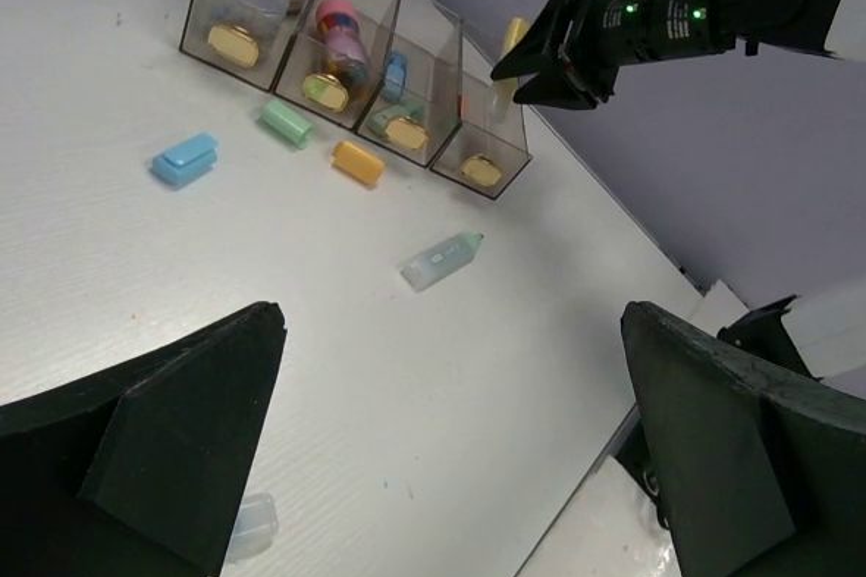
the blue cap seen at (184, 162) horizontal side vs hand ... left
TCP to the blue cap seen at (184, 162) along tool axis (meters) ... 0.205
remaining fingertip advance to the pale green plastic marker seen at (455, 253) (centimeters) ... 22.7
